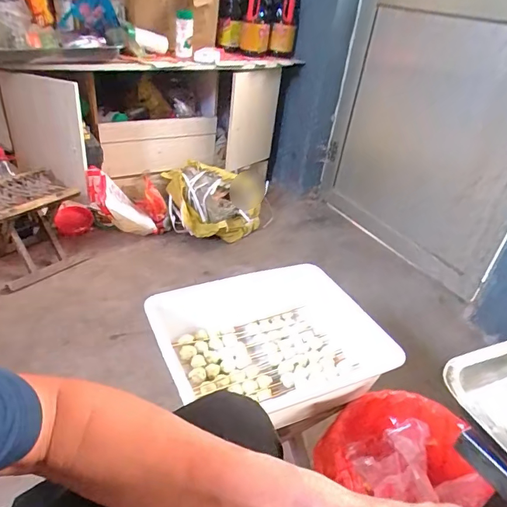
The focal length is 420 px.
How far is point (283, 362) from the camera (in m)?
0.649
